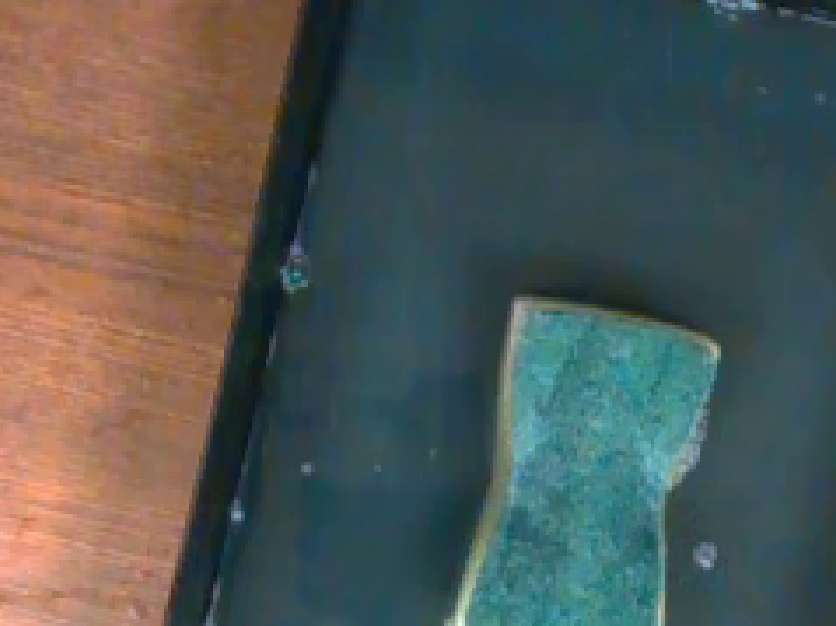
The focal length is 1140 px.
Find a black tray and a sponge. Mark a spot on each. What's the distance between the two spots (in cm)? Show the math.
Black tray: pixel (376, 512), depth ~ 31.6 cm
Sponge: pixel (589, 484), depth ~ 30.2 cm
Difference in the image plane ~ 5.8 cm
Depth difference = 31.6 - 30.2 = 1.4 cm
Distance = sqrt(difference in the image plane**2 + depth difference**2) = sqrt(5.8**2 + 1.4**2) = 6.0 cm
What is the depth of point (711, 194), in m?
0.32
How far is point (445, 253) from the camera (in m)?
0.32
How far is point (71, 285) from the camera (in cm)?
31.5
